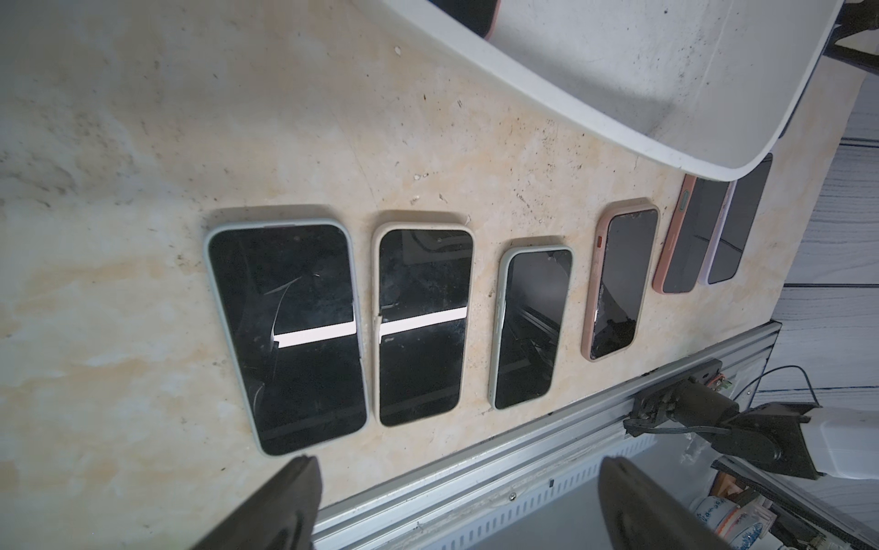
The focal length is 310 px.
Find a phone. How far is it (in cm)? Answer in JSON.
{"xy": [535, 268], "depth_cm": 25.6}
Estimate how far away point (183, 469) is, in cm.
19.2
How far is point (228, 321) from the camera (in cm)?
17.2
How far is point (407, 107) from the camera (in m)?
0.184
